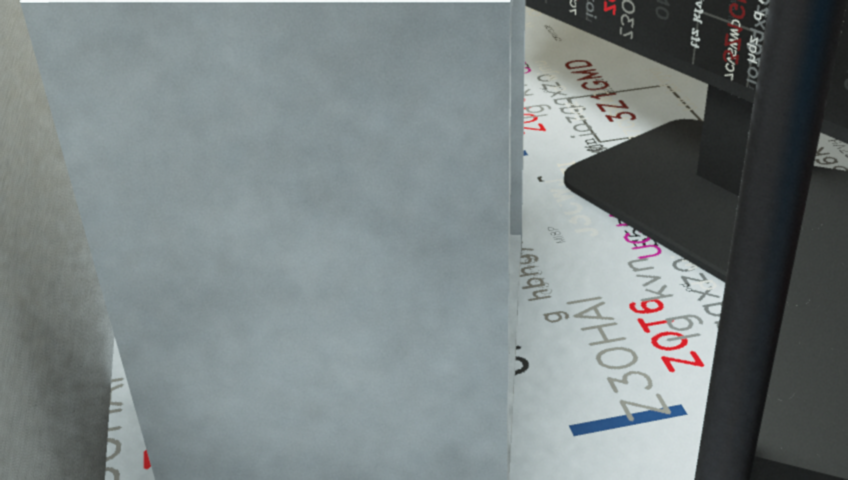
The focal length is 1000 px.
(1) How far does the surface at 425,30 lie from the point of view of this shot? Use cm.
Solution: Approx. 39 cm
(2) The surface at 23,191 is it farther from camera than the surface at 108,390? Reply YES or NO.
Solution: NO
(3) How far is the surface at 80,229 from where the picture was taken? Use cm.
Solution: Approx. 66 cm
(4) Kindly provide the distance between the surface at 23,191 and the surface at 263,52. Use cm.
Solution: Approx. 19 cm
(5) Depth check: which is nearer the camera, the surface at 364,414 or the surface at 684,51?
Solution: The surface at 364,414
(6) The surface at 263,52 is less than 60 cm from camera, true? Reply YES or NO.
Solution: YES
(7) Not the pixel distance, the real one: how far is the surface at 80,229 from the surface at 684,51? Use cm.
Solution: Approx. 48 cm
